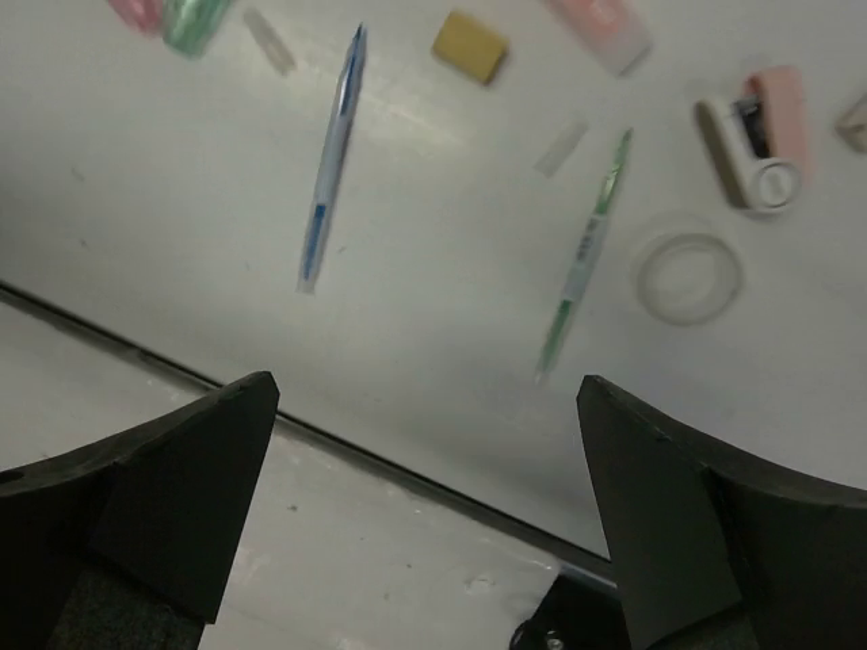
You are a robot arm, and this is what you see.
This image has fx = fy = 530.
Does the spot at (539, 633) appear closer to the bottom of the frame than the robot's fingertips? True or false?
True.

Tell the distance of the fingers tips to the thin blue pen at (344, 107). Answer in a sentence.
Distance from the claw tips to the thin blue pen at (344, 107) is estimated at 21.5 cm.

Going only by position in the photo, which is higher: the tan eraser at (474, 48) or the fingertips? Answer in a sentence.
The tan eraser at (474, 48) is higher in the photo.

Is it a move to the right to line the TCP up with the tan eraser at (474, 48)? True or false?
true

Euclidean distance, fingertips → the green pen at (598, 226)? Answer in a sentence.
Measured from the fingertips, the green pen at (598, 226) is 19.0 cm away.

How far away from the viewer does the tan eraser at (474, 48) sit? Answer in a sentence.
From where the picture was taken, the tan eraser at (474, 48) is about 28.1 cm away.

